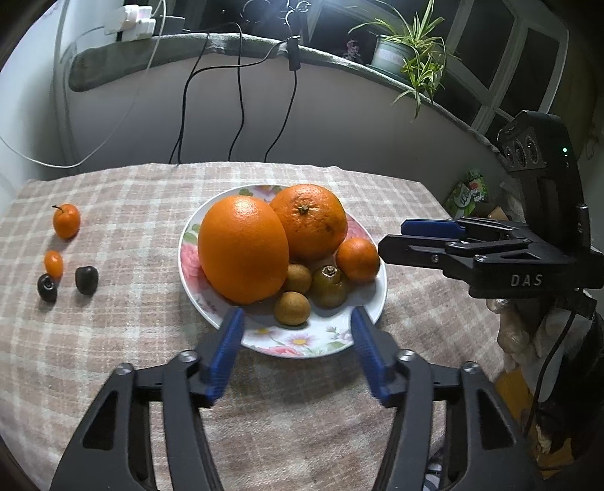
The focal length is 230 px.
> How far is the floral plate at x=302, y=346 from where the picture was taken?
approx. 141 mm
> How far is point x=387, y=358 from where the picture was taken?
approx. 71 mm
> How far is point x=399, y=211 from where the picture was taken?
approx. 346 mm
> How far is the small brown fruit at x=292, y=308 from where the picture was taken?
approx. 158 mm
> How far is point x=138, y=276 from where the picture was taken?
approx. 166 mm
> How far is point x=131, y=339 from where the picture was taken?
approx. 131 mm
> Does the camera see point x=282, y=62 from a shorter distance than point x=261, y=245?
no
